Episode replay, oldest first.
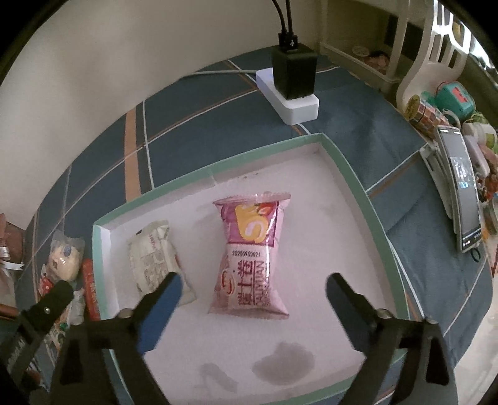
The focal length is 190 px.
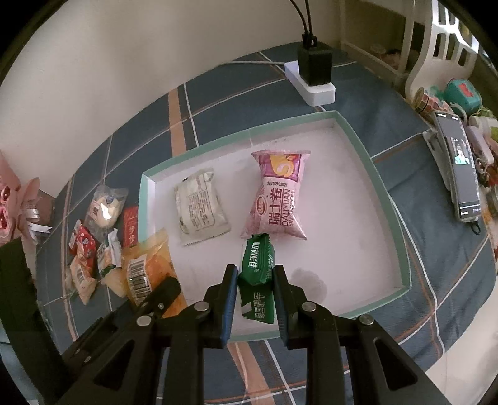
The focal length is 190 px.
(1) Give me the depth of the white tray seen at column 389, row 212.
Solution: 16.9 centimetres
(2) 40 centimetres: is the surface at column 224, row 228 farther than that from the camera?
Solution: no
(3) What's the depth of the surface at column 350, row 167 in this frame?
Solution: 21.0 centimetres
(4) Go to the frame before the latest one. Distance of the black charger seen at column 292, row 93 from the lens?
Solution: 19.0 centimetres
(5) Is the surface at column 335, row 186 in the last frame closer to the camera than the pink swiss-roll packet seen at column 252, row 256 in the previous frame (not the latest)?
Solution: no
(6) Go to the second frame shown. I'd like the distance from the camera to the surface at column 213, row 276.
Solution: 21.2 centimetres
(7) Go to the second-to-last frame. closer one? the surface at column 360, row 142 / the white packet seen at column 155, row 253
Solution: the white packet seen at column 155, row 253
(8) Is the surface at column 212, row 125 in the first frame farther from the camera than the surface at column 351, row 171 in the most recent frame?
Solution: yes
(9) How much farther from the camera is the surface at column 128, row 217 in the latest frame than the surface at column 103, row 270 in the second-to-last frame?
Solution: 8.5 centimetres
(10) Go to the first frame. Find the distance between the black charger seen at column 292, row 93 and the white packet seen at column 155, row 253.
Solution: 23.3 centimetres
